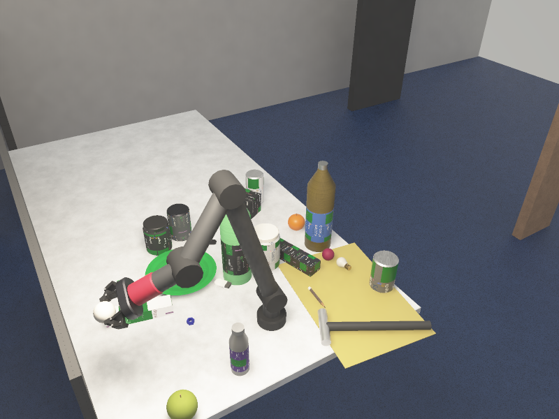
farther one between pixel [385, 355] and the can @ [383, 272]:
pixel [385, 355]
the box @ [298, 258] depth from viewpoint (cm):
154
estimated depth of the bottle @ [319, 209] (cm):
153
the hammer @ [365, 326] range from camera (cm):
134
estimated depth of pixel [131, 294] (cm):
106
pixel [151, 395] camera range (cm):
118
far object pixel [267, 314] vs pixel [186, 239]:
pixel [186, 239]
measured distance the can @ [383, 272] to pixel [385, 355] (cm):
104
